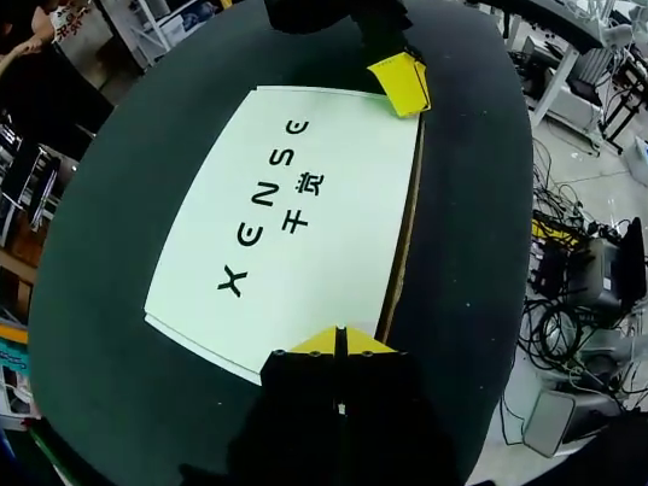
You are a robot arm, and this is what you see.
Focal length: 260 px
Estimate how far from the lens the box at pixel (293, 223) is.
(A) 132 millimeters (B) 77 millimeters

(A)

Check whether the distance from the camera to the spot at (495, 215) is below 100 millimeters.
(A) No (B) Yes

(A)

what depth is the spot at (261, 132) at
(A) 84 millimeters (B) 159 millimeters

(B)

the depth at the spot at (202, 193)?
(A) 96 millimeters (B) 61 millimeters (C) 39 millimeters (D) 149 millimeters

(D)

